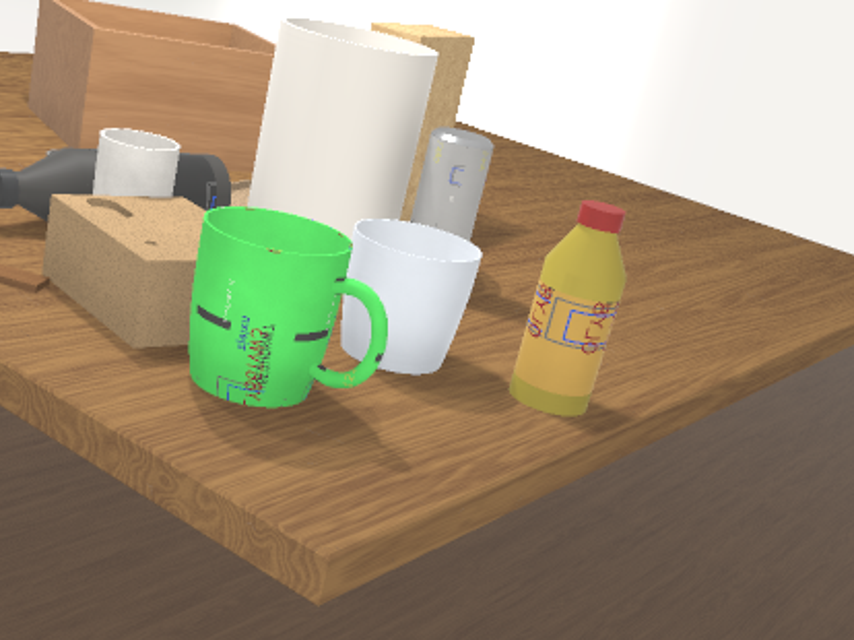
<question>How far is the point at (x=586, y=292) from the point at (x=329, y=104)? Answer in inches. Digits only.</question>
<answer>11.8</answer>
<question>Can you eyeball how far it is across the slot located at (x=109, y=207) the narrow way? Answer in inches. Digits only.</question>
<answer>0.9</answer>
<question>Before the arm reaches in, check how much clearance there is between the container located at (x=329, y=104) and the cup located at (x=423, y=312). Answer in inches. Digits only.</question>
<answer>5.2</answer>
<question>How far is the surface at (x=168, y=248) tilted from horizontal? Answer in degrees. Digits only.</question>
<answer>0</answer>
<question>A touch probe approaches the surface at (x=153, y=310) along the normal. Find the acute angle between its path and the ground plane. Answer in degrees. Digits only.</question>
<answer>0</answer>
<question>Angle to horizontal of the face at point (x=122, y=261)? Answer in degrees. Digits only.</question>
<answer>89</answer>
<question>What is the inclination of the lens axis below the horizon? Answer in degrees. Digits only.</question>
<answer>17</answer>
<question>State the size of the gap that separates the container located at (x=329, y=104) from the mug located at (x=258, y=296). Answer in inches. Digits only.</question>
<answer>9.1</answer>
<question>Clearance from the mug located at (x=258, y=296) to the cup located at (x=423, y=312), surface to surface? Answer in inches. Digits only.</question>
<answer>2.0</answer>
